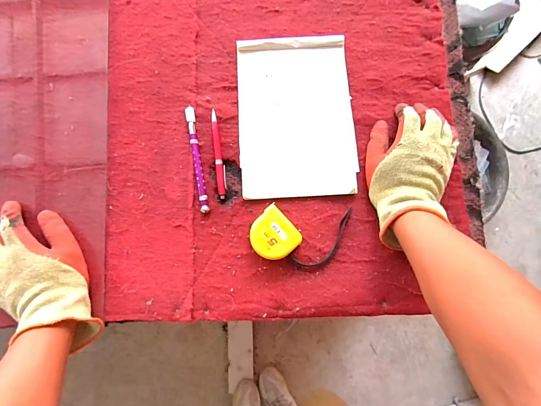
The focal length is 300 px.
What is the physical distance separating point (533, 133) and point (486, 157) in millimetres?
418

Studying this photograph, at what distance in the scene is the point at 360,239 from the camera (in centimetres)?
45.6

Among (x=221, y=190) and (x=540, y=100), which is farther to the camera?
(x=540, y=100)

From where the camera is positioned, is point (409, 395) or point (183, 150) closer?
point (183, 150)

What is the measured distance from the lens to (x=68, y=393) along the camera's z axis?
1171 mm

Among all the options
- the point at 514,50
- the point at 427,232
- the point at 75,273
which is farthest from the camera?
the point at 514,50

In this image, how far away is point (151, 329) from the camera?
1.229 m

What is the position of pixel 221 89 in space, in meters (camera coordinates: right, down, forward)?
(-0.080, -0.186, 0.489)

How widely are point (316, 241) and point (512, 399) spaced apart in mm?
276

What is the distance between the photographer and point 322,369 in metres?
1.233

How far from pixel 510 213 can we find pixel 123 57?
5.317 ft

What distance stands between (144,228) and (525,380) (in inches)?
17.71

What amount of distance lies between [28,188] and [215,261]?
0.310 metres

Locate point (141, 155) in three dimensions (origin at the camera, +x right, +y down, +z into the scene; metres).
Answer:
(-0.205, -0.076, 0.471)

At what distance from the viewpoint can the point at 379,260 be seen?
0.447 meters

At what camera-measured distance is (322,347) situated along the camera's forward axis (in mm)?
1244

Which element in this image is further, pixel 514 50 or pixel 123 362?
pixel 514 50

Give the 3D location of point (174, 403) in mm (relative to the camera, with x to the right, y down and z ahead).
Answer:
(-395, 825, 1222)

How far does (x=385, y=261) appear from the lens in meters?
0.446

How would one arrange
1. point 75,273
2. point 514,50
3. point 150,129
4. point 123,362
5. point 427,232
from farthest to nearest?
point 514,50
point 123,362
point 150,129
point 75,273
point 427,232

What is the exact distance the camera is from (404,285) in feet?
1.443

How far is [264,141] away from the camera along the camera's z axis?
47.3cm

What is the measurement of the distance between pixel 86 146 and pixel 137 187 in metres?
0.104
